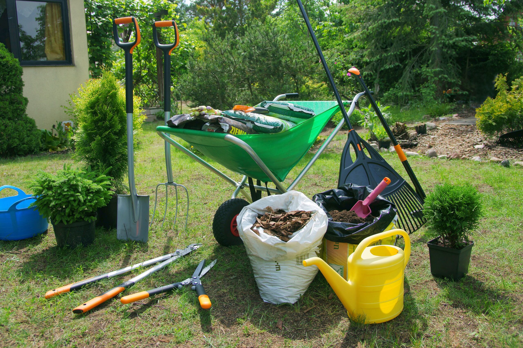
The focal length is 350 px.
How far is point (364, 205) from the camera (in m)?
2.061
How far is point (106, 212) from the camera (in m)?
2.803
